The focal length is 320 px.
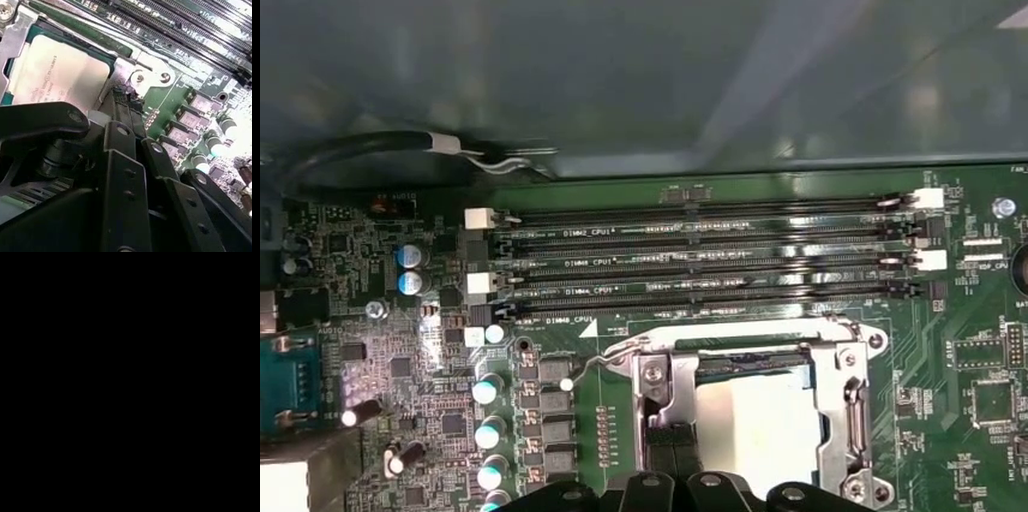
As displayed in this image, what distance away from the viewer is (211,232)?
0.277 feet

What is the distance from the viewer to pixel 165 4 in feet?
0.463

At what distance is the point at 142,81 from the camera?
0.156 metres

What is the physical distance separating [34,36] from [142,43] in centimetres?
5.0

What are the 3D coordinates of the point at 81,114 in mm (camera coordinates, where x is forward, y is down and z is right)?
(117, -4, -17)

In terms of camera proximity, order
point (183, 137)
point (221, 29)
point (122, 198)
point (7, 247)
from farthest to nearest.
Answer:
point (183, 137) → point (221, 29) → point (122, 198) → point (7, 247)

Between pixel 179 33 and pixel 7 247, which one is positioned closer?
pixel 7 247

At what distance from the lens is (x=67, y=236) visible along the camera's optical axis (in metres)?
0.069

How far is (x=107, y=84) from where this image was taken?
155 millimetres

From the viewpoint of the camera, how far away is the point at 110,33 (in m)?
0.146

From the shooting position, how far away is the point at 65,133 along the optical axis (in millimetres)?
102

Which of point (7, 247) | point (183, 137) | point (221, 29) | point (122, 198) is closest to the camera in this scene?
point (7, 247)

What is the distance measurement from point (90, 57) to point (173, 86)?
45 millimetres

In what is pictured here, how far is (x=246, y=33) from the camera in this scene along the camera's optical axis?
0.148 metres

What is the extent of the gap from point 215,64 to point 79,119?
0.078 m

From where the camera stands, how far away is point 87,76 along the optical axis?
0.149m

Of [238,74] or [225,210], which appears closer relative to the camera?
[225,210]

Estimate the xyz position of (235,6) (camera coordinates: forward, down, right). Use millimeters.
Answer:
(142, -52, 47)

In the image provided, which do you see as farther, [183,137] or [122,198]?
[183,137]

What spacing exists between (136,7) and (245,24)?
1.94 inches

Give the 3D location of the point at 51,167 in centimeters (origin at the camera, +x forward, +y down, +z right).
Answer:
(10.5, 1.4, -2.5)

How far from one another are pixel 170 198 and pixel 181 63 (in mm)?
82

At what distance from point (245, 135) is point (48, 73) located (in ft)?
0.362
